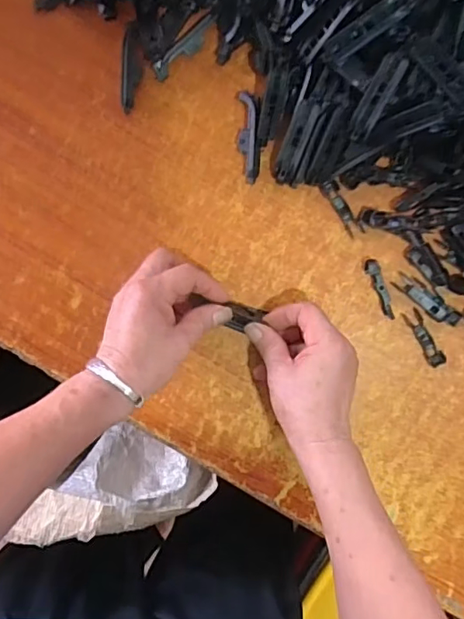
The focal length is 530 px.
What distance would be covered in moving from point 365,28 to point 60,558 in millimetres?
577

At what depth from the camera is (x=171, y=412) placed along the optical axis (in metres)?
0.491

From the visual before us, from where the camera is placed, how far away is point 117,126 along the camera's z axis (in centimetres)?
46.7

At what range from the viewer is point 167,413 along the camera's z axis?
1.611 feet

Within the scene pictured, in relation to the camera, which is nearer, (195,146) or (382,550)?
(382,550)

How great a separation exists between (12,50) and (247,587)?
57.0 cm

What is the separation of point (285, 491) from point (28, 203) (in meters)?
0.352

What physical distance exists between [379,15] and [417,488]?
1.314ft

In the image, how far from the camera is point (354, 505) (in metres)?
0.367

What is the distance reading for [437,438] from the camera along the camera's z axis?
49.0 cm

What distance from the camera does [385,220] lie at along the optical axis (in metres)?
0.463

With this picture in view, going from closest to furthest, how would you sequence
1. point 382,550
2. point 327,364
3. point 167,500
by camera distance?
1. point 382,550
2. point 327,364
3. point 167,500

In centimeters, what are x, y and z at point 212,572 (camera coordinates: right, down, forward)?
(-2.1, 28.3, 57.8)

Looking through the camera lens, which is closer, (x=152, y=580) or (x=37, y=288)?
(x=37, y=288)

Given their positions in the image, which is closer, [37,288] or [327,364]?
[327,364]

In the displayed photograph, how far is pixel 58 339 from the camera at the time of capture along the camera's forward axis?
0.485 meters

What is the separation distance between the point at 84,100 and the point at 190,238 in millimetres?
153

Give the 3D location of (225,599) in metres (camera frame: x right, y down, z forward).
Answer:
(-0.007, 0.300, 0.555)

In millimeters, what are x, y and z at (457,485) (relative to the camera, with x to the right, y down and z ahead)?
(209, 163, 494)

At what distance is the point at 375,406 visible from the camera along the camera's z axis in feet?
1.604

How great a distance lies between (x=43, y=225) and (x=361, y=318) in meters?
0.298

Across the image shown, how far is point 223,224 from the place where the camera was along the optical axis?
47.5 centimetres

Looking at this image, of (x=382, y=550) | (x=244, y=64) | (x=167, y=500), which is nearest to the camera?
(x=382, y=550)
